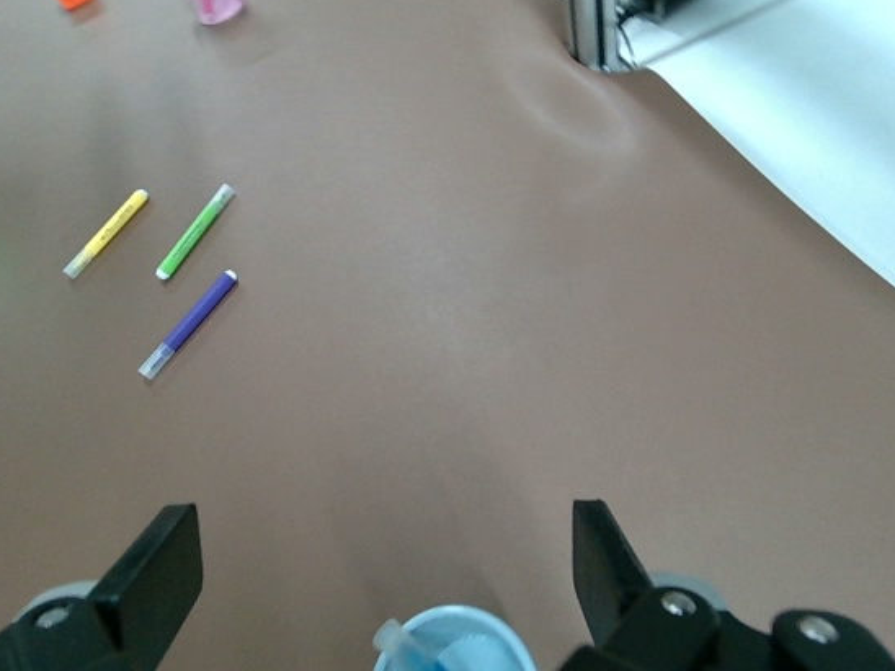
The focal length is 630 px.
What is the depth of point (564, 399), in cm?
49.0
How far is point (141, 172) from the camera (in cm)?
81.1
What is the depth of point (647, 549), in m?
0.414
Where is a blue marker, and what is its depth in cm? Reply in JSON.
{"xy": [216, 294], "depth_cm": 63.8}
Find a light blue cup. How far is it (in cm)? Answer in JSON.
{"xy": [469, 639], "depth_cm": 38.4}
